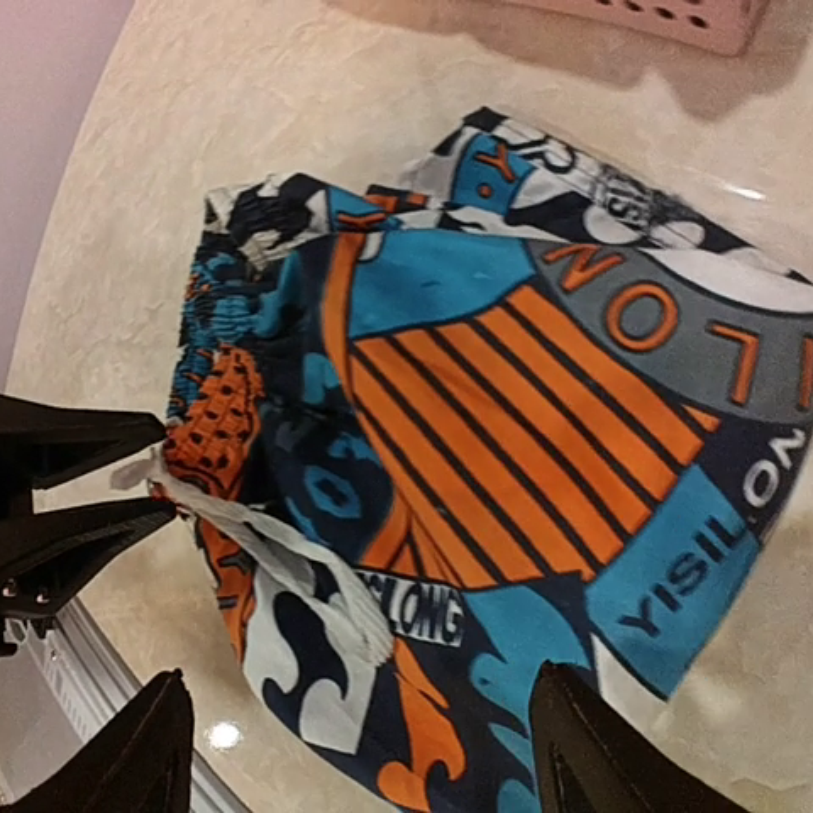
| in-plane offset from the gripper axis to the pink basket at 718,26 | Right by 138 millimetres, up by 152 millimetres. |
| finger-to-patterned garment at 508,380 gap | 99 millimetres. |
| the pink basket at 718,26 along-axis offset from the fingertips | 139 millimetres. |
